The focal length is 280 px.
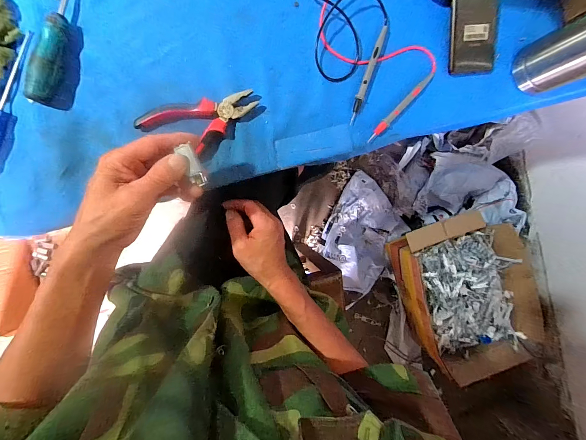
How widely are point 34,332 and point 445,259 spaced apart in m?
0.982

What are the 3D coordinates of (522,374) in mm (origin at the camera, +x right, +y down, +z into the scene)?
(840, 564, 1040)

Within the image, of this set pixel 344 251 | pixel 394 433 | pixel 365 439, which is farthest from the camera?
pixel 344 251

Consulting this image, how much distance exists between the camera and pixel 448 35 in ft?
1.411

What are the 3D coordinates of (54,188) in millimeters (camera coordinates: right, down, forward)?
(-307, -41, 367)

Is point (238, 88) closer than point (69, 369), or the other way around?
point (69, 369)

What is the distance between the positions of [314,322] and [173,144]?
29.5 centimetres

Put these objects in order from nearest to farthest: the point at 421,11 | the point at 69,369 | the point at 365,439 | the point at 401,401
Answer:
the point at 365,439 → the point at 69,369 → the point at 401,401 → the point at 421,11

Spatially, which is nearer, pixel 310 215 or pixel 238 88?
pixel 238 88

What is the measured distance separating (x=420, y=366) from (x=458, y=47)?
3.621ft

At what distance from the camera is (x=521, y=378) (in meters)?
1.051

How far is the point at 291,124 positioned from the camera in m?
0.410

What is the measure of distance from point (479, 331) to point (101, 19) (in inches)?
48.84

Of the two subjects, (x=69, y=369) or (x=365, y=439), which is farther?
(x=69, y=369)

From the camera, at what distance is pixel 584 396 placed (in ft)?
3.030

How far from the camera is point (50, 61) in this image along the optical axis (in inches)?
13.64

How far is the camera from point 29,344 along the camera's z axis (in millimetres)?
274

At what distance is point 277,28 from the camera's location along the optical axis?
0.403 meters

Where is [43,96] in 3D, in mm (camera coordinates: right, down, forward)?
(-305, -151, 348)

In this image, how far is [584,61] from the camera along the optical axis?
38.5cm

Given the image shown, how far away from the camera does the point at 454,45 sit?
0.429 m

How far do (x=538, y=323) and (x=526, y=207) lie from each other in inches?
15.05

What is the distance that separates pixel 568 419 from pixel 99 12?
64.01 inches
